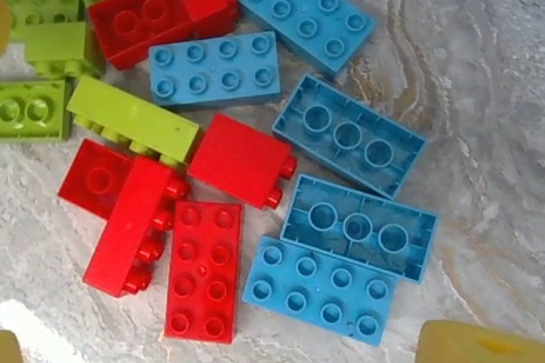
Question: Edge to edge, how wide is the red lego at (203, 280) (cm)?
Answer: 3.2

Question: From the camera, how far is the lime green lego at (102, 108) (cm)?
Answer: 25.8

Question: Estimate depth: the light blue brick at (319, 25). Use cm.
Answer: 26.1

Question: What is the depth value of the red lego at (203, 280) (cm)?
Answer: 25.1

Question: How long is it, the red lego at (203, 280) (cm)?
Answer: 6.2

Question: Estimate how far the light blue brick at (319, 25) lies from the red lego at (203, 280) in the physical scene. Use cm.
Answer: 13.4

